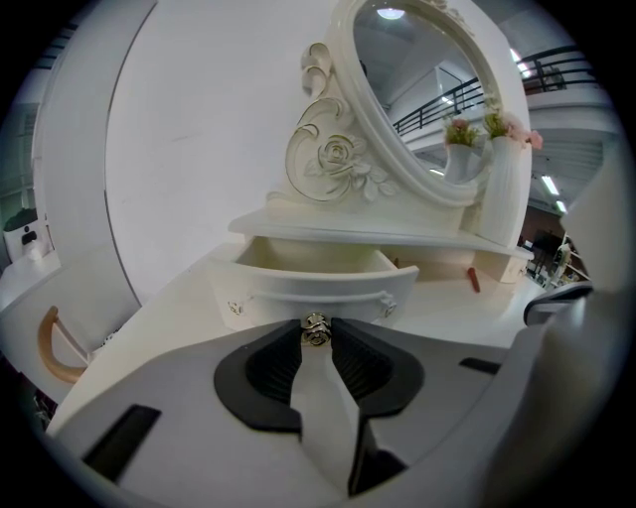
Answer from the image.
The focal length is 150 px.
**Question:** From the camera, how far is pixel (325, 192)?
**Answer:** 246 mm

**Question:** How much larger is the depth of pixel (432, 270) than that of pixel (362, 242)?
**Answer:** 125 mm

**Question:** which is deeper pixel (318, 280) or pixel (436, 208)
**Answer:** pixel (436, 208)

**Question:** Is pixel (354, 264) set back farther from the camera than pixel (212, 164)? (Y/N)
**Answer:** N

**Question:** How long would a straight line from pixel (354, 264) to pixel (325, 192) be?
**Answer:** 145 mm

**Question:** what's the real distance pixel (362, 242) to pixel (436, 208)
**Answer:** 256 mm

